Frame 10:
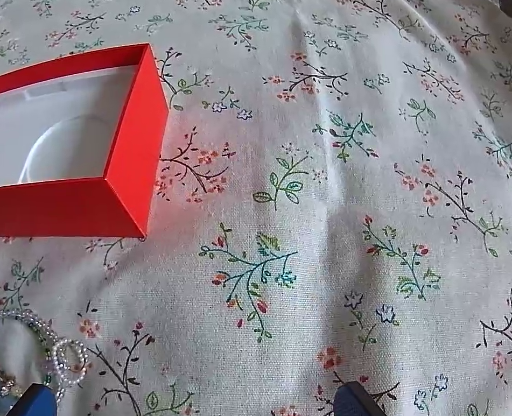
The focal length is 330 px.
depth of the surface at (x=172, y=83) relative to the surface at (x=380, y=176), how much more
About 0.032 m.
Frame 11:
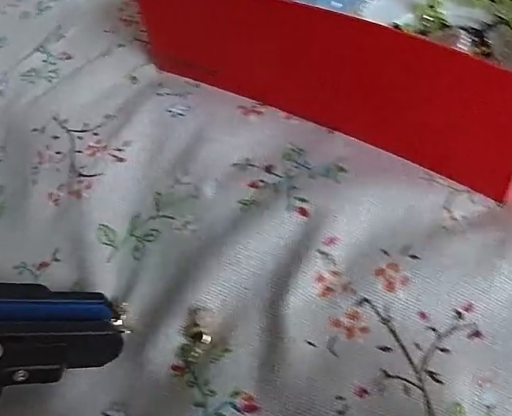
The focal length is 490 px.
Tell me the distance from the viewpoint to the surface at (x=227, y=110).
About 0.207 m.
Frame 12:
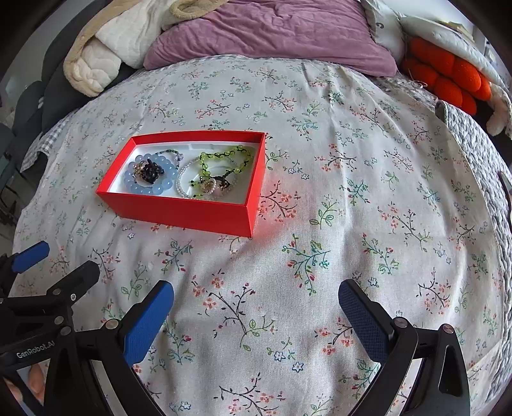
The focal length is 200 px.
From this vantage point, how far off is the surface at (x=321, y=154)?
About 0.237 m.
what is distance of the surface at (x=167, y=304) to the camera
About 0.094 m.
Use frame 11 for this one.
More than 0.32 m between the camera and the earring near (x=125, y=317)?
No.
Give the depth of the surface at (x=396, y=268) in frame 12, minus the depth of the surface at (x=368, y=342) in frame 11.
0.025 m.
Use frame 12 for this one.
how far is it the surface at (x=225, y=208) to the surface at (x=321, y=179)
About 0.127 m.
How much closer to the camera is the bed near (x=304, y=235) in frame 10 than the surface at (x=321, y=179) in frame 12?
0.054 m.
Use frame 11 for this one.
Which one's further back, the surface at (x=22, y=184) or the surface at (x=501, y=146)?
The surface at (x=22, y=184).
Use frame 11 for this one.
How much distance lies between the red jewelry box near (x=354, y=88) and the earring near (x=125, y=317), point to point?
About 0.113 m.
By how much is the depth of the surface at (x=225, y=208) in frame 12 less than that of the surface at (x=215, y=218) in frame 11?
0.023 m.
